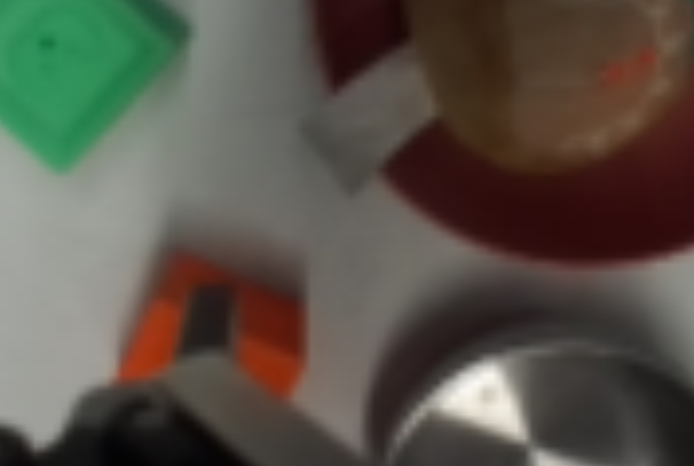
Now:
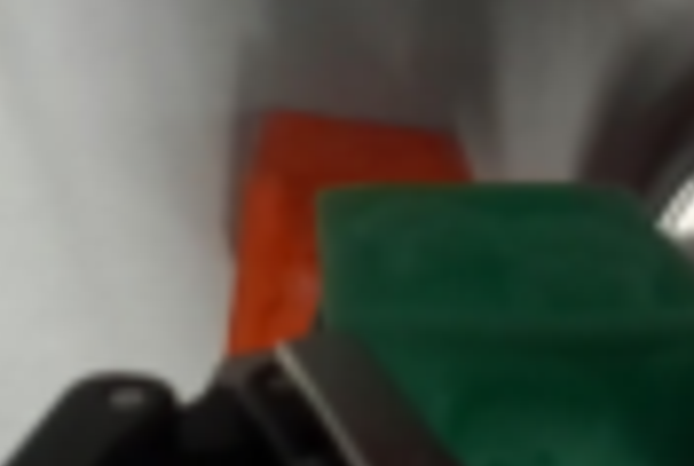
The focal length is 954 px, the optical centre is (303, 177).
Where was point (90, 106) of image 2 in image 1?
[49, 209]
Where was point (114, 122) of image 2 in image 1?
[62, 225]
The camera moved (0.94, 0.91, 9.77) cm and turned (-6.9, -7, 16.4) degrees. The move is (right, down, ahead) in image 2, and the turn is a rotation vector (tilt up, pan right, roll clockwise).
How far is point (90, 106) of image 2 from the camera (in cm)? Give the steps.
Match in image 1: (49, 209)
Lens distortion: small
Without the rotation = (49, 209) rotated by (6.9, 7, -16.4) degrees = (172, 148)
Shift in x = 172 - 90 = 82 px
Pixels from centre = 172 - 303 = -131 px
Depth = (focal length · move right - pixels from centre · move ahead) / shift = (954 · 0.94 - (-131) · 9.77) / 82 = (896.76 - (-1279.87)) / 82 = 2176.63 / 82 = 26.5 cm
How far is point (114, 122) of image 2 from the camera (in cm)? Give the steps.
Match in image 1: (62, 225)
Lens distortion: small
Without the rotation = (62, 225) rotated by (6.9, 7, -16.4) degrees = (188, 160)
Shift in x = 188 - 114 = 74 px
Pixels from centre = 188 - 303 = -115 px
Depth = (focal length · move right - pixels from centre · move ahead) / shift = (954 · 0.94 - (-115) · 9.77) / 74 = (896.76 - (-1123.55)) / 74 = 2020.31 / 74 = 27.3 cm
